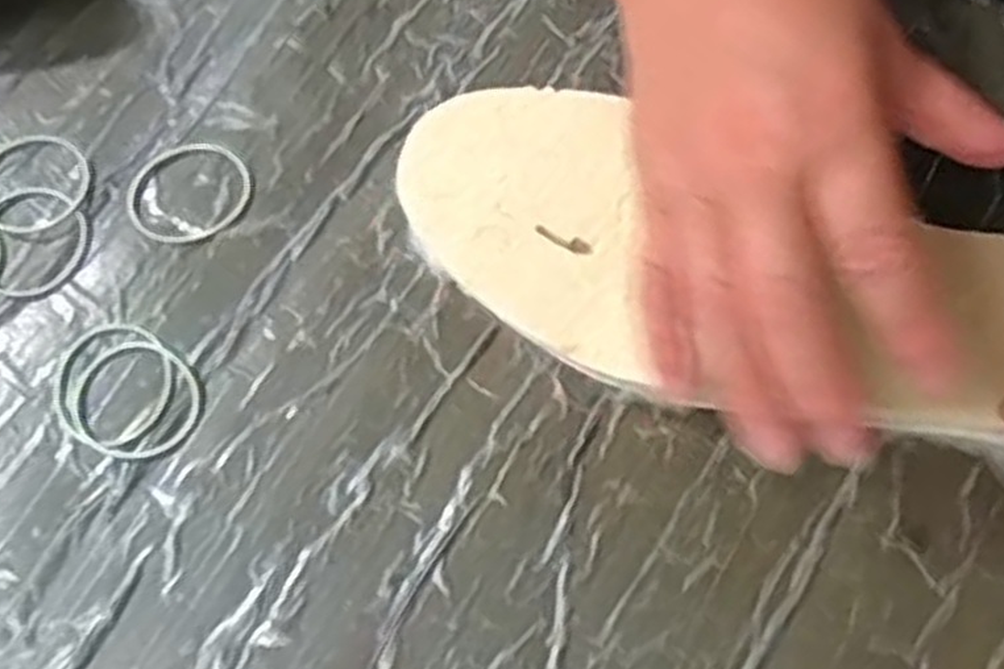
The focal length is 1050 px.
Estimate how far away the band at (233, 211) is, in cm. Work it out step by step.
Endpoints: (126, 192), (254, 192)
Physical span ≈ 4.6 cm
Span in the image = 254 - 126 = 128 px
Depth = focal length × physical span / span in the image = 1050 × 4.6 / 128 = 37.7 cm
